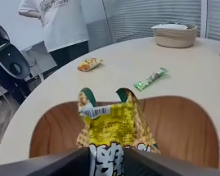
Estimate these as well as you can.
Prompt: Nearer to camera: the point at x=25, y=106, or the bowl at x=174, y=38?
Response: the point at x=25, y=106

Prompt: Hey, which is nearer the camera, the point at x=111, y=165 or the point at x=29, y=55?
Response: the point at x=111, y=165

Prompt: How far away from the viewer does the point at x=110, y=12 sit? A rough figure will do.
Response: approximately 50 inches

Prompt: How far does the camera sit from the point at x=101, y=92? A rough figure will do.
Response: approximately 14 inches

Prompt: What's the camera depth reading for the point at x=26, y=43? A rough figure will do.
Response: approximately 78 inches

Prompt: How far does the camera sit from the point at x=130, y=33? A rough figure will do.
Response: approximately 46 inches

